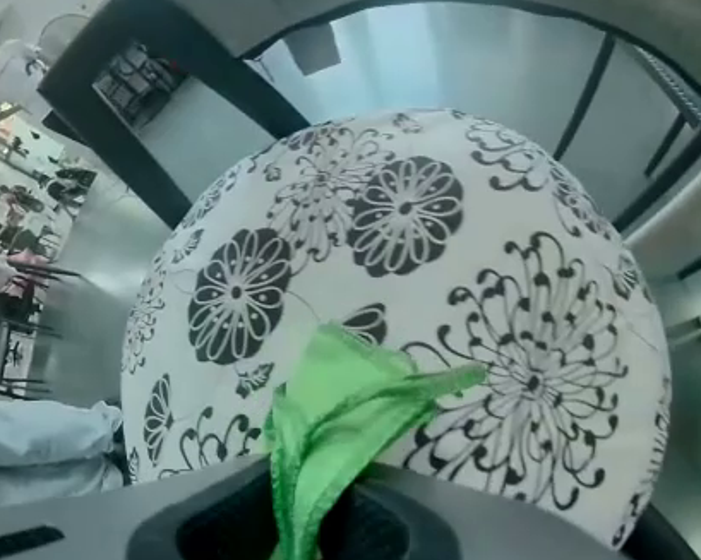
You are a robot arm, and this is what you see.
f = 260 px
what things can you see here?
a cloth, a flower-patterned cushioned seat, a dark frame, a gripper and a cluttered background
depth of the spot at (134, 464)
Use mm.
127mm
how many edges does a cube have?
twelve
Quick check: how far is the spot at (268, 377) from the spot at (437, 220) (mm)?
139mm
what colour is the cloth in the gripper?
the cloth is bright green.
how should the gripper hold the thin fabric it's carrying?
pinch it firmly and avoid snagging it
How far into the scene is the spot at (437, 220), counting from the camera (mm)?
155mm
